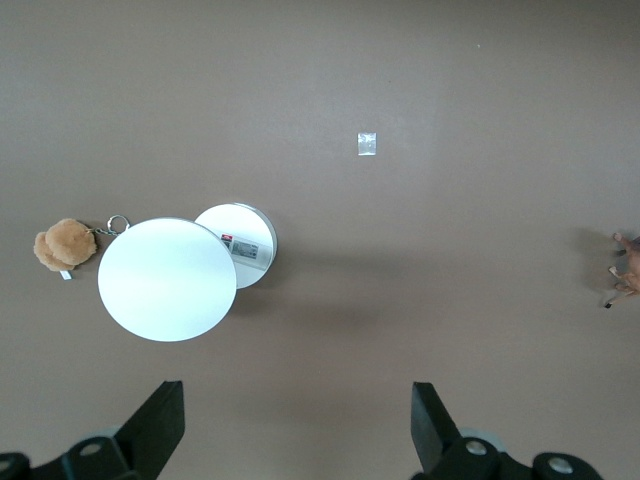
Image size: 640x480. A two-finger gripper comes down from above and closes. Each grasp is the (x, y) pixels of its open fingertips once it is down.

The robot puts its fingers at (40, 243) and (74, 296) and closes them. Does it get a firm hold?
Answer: No

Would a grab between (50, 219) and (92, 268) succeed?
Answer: Yes

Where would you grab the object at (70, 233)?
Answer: [[50, 218], [90, 270]]

